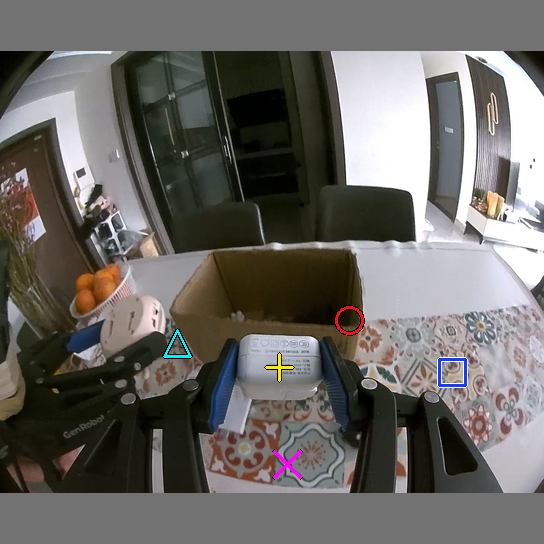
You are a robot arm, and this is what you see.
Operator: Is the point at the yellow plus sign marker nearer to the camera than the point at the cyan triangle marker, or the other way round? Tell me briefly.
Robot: The point at the yellow plus sign marker.
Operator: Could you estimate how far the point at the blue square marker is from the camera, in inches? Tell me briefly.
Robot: The camera is 9.5 inches from the point at the blue square marker.
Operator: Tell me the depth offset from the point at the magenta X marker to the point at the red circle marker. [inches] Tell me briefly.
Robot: By about 4.1 inches.
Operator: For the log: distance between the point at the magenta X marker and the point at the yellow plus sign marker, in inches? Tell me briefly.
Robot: It's about 9.2 inches.
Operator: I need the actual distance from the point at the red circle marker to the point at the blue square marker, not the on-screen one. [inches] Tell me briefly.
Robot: My estimate is 8.6 inches.
